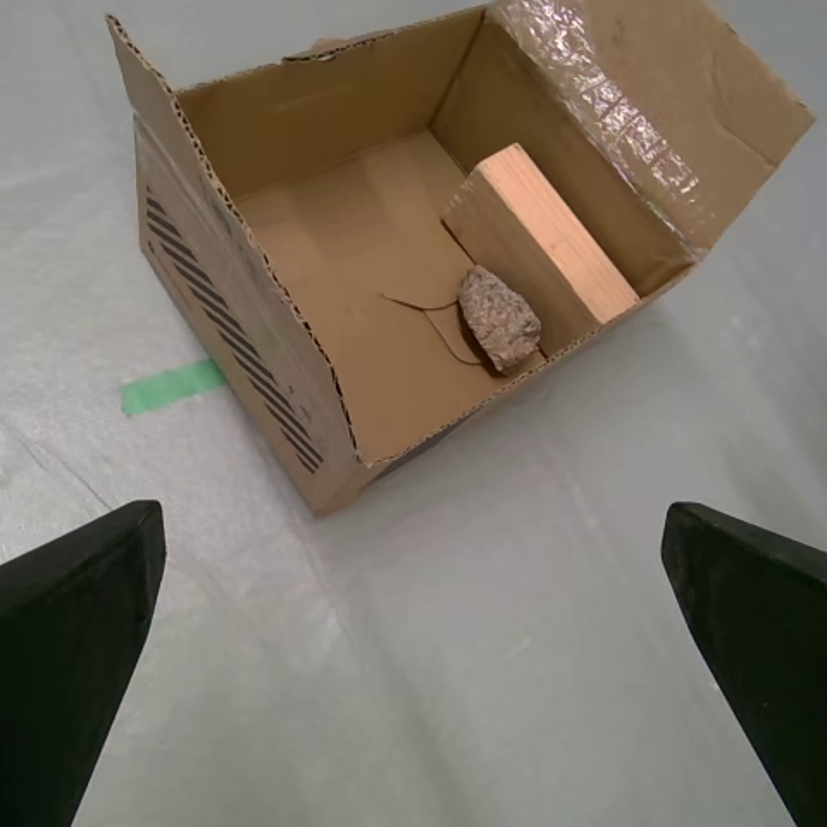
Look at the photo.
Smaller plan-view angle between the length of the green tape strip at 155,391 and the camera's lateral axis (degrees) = 28
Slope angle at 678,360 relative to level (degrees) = 0
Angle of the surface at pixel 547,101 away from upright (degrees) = 0
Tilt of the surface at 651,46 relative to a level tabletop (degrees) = 59
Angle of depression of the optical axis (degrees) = 62
